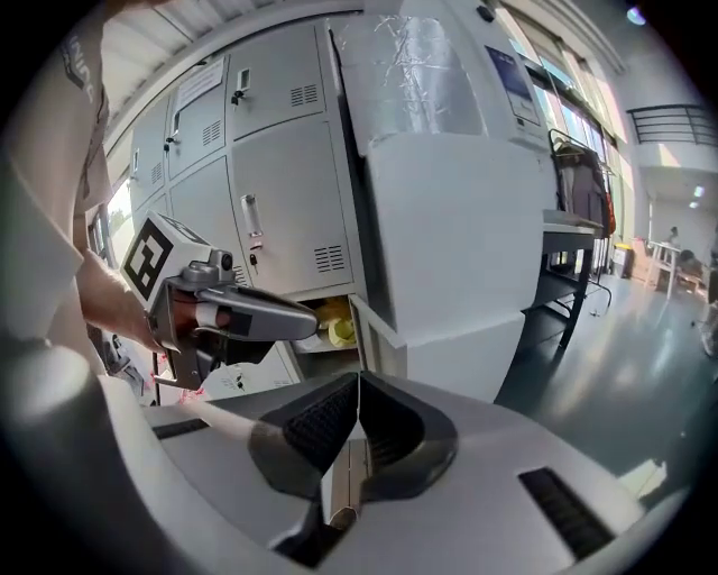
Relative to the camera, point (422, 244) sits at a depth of thirty-seven centimetres.
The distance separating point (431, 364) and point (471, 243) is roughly thirty-six centimetres.
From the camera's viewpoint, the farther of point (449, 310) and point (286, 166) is point (449, 310).
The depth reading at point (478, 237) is thirty-six centimetres.
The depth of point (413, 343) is forty-five centimetres.
